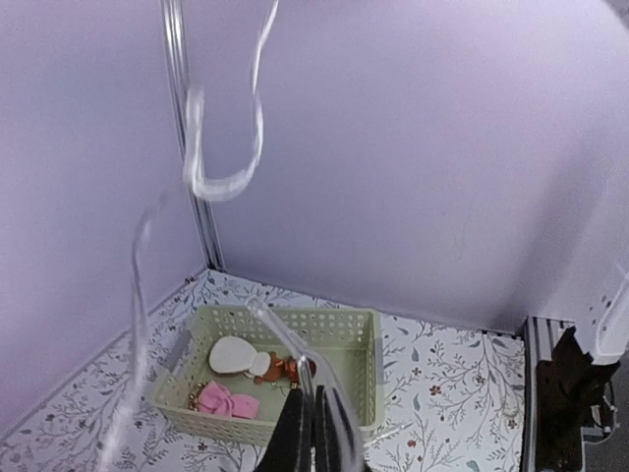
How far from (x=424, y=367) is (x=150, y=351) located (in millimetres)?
476

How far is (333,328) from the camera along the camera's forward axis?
0.518m

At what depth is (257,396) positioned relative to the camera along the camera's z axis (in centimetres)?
45.0

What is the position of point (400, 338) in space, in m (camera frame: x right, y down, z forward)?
(0.152, 0.183, 0.541)

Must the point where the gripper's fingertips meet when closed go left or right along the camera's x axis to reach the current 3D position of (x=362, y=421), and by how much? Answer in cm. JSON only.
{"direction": "right", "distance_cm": 6.8}

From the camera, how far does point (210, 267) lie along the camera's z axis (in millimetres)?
831

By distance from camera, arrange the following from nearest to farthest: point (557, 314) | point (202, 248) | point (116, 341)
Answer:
1. point (557, 314)
2. point (116, 341)
3. point (202, 248)

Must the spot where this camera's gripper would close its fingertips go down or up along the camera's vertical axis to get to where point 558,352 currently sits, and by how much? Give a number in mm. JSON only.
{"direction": "down", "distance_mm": 96}

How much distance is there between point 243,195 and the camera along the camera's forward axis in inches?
27.97

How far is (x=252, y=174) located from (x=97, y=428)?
1.820 feet

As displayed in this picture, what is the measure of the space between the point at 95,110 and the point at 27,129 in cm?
13.8

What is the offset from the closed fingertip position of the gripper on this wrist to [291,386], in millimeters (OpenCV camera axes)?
(-30, 180, 372)

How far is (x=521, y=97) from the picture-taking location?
398 millimetres

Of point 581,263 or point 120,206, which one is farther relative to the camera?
point 120,206

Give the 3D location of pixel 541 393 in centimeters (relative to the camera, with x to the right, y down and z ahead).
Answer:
(34.4, 24.3, 38.0)

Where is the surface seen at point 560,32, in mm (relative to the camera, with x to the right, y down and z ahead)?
(353, -281, 325)

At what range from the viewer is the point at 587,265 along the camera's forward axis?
0.448 metres

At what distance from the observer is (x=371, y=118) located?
0.520 meters

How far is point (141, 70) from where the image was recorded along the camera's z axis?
554 millimetres

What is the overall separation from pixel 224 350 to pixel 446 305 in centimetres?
42.2

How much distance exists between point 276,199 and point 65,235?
41.6 centimetres

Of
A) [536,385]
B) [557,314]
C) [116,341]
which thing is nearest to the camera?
[536,385]

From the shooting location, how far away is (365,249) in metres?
0.638

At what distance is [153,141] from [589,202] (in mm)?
813

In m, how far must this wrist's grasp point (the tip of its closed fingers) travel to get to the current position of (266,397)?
0.409

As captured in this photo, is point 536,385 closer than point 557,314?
Yes

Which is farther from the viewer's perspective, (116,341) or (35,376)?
(116,341)
